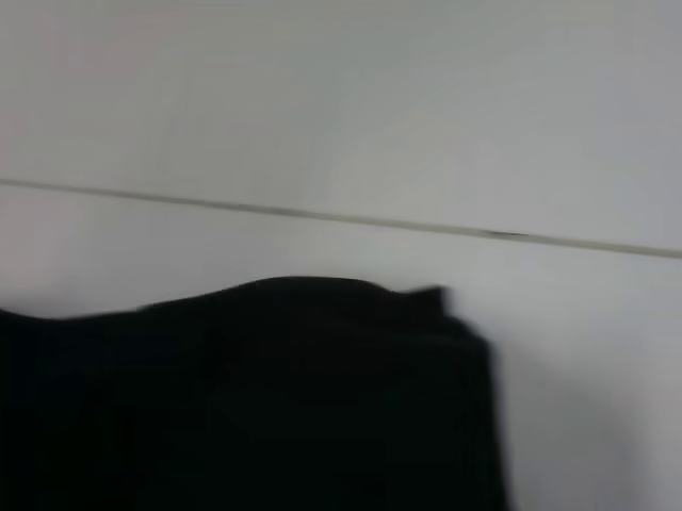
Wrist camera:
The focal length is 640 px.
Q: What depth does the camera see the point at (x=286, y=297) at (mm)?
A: Approx. 299 mm
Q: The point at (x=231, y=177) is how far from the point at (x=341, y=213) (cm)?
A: Approx. 6.7 cm
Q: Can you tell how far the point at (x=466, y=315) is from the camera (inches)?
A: Approx. 11.3 in
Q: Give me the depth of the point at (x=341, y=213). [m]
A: Approx. 0.327 m
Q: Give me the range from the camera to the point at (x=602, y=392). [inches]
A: Approx. 10.3 in
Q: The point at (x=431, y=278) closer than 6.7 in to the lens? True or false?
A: False
